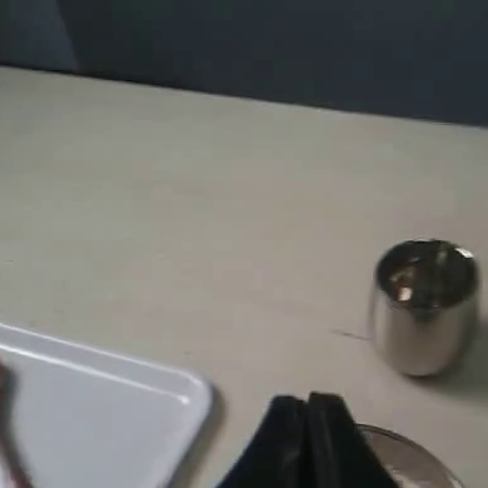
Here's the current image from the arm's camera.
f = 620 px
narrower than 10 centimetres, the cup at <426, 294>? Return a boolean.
True
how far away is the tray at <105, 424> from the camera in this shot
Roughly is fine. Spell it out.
Forty-two centimetres.
